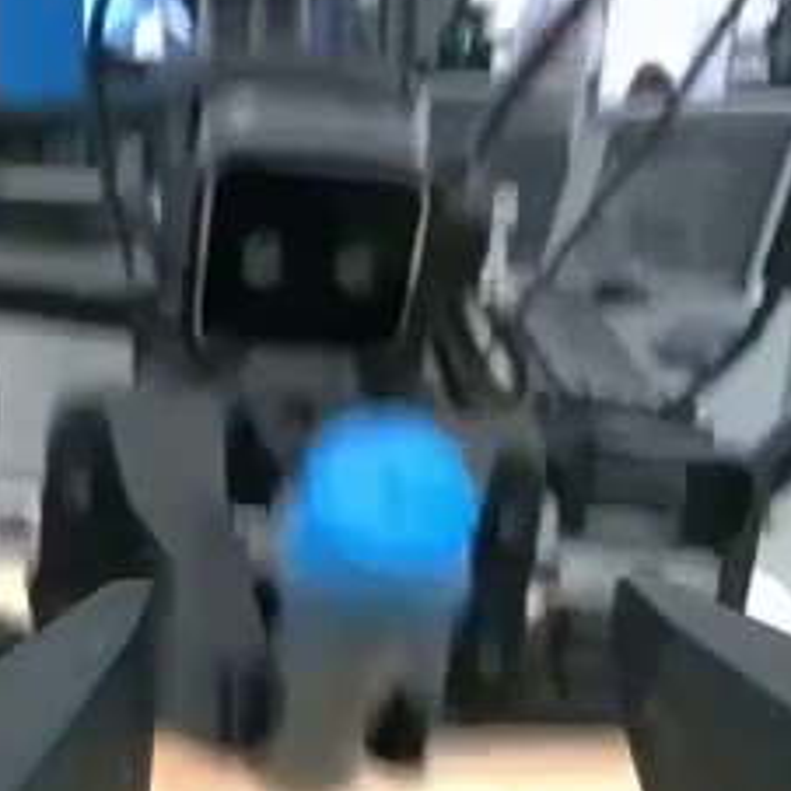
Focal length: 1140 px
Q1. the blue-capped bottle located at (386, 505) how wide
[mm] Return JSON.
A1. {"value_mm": 18}

